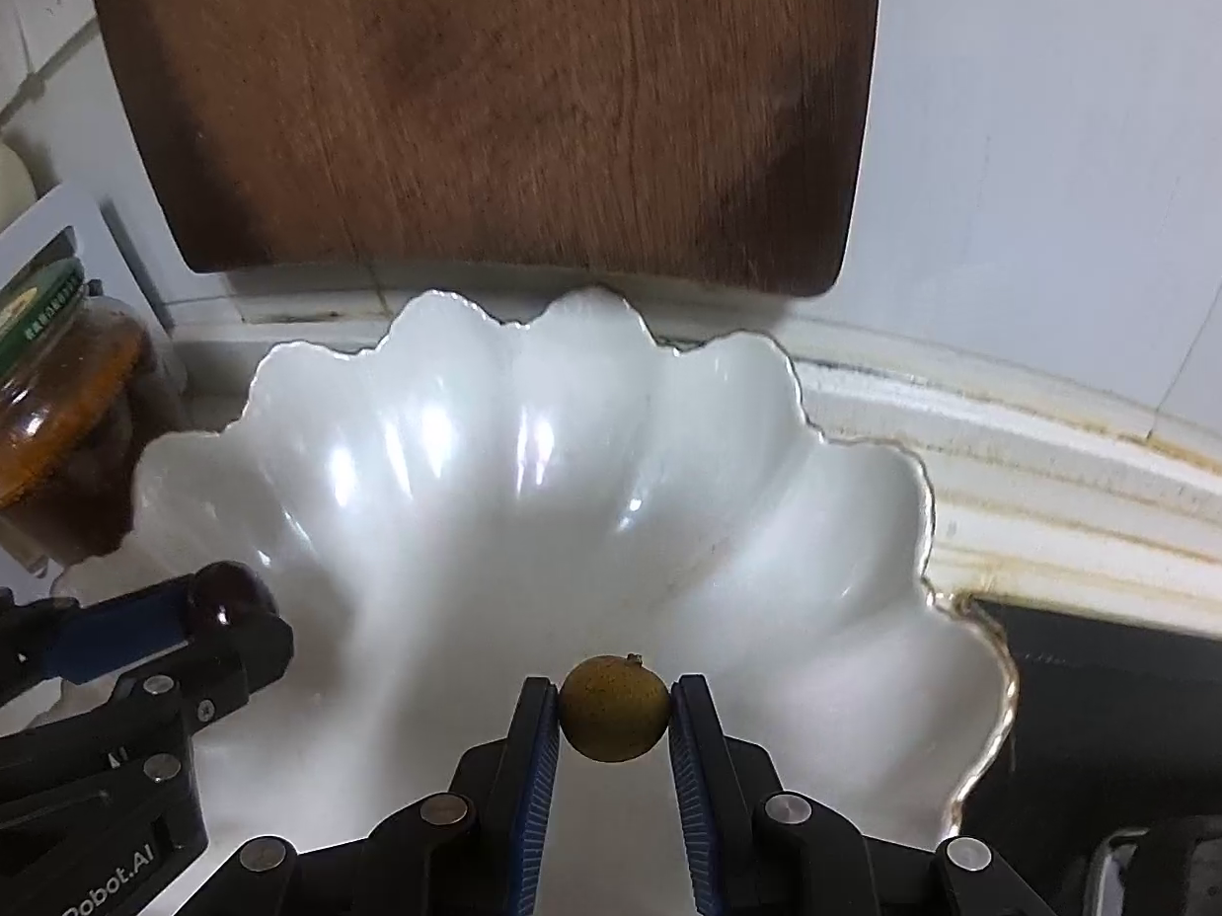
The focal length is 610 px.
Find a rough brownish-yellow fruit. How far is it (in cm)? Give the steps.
Pixel: (612, 699)
Endpoints: (612, 655), (615, 761)
Size in the image = √((615 - 612)² + (761 - 655)²) = 106 px
Physical size ≈ 2.1 cm
Depth = focal length × physical size / size in the image = 610 × 2.1 / 106 = 12.1 cm
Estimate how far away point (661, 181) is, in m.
0.141
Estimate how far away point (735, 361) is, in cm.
18.8
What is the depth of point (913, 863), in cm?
6.5
